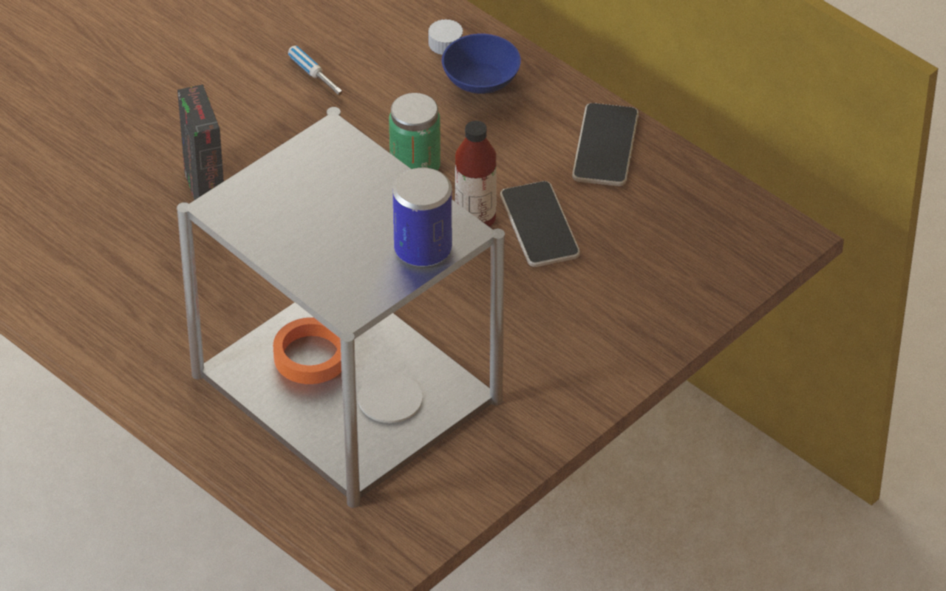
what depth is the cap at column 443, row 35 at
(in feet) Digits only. 16.4
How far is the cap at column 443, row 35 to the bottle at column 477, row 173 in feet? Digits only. 1.3
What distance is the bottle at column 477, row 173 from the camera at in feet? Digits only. 15.4
